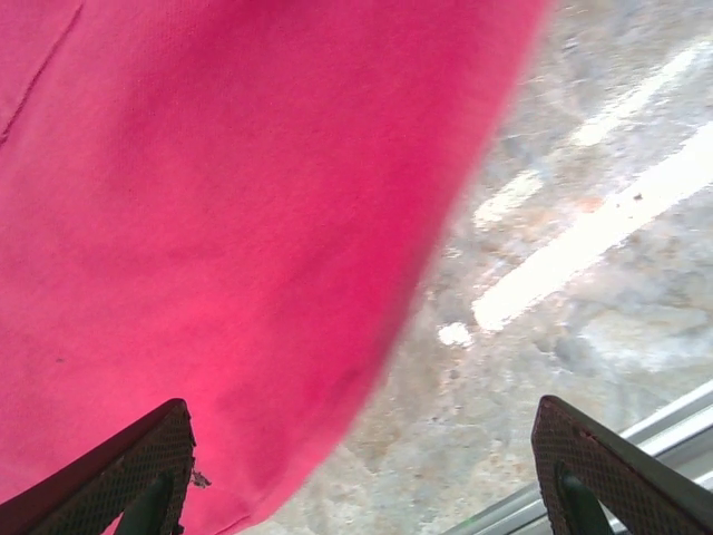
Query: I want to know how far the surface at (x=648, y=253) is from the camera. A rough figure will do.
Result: around 7 in
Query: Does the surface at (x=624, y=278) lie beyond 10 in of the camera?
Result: no
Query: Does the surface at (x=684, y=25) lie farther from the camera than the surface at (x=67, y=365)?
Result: no
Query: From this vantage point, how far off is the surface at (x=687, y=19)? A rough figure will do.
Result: around 6 in
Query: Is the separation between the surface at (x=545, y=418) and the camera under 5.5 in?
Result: yes
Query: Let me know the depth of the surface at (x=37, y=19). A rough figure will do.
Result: around 7 in
